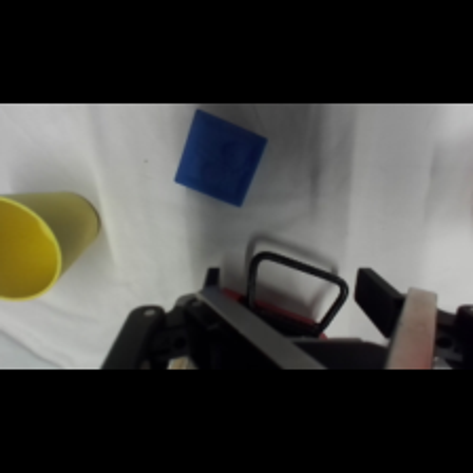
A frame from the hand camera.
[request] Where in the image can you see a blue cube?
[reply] x=220, y=157
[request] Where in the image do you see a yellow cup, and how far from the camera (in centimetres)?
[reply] x=43, y=243, 25 centimetres
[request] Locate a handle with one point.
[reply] x=296, y=288
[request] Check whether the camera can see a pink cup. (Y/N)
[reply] N
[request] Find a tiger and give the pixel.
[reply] I can't spot any tiger.
